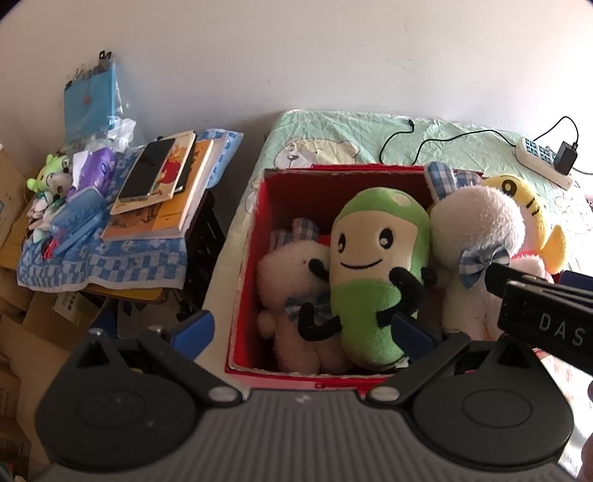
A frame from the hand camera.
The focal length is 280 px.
How far is pixel (301, 247) from where the picture was taken (mm)? No need to be exact. Leave out the unit.
214
How far is pixel (337, 307) from where the picture was taken (mm)? No need to be exact. Leave out the unit.
181
How far is pixel (268, 376) from where the picture was taken (mm)? No need to be exact. Leave out the unit.
151
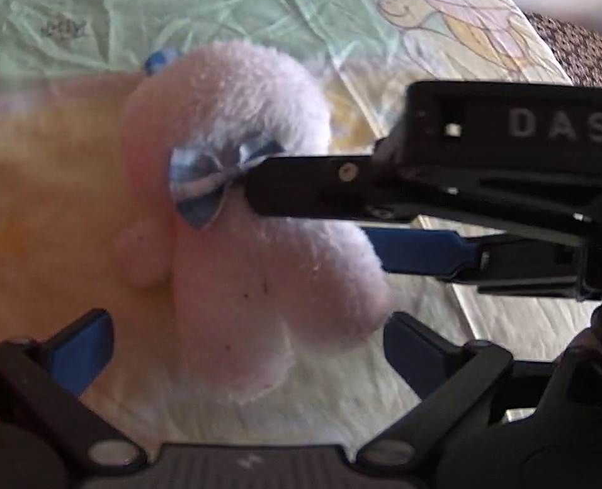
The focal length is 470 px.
How far is pixel (301, 359) from where the picture was taken (mm)? No need to be exact. Leave out the unit.
178
How far is pixel (238, 148) from where the picture was taken (mm)? No need to be exact. Leave out the unit.
147
How far is pixel (530, 126) from where the picture was taken (mm)? No need to be exact. Leave out the unit.
78
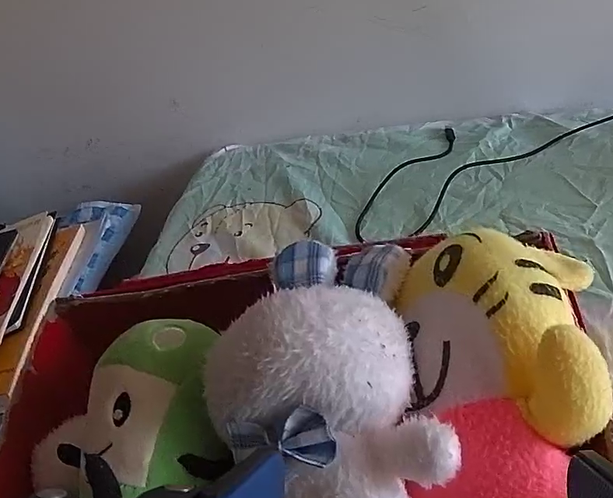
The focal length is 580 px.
How far is pixel (344, 410) from where the picture was taken (mm)? No need to be exact. Leave out the unit.
187
How far is pixel (341, 149) from where the picture was taken (mm)? No need to be exact. Leave out the unit.
644
How far is pixel (133, 246) from where the picture was taken (mm)? No need to be exact. Leave out the unit.
817
